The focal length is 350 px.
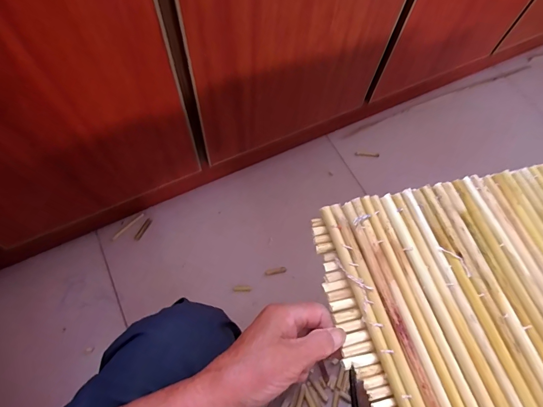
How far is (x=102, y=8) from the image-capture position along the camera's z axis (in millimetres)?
339

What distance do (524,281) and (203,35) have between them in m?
0.427

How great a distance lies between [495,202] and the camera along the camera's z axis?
32.5cm

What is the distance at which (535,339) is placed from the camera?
10.87 inches

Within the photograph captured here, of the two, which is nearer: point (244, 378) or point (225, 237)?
point (244, 378)

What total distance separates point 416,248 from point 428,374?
0.100 meters

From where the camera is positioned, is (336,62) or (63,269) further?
(63,269)

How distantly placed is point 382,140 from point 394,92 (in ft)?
0.397

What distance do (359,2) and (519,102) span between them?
694mm

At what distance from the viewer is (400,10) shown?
0.564 metres

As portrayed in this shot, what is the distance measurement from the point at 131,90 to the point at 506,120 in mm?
929

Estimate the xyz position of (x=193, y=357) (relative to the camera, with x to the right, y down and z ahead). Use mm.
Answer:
(-61, 121, 272)

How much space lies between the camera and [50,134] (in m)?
0.441

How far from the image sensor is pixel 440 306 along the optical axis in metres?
0.287

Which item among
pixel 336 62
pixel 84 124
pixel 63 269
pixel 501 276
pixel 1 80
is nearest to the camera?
pixel 501 276

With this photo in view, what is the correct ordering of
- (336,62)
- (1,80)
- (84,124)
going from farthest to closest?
(336,62) → (84,124) → (1,80)

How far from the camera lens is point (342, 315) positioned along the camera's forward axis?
0.291 meters

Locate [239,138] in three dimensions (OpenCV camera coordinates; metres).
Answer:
(-0.061, -0.122, 0.653)

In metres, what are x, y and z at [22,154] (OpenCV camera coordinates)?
(-0.339, -0.067, 0.473)

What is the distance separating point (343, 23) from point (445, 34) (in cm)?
28.1

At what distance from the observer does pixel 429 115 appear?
91.3 cm

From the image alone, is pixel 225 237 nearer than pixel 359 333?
No

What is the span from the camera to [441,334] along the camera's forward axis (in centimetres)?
27.9
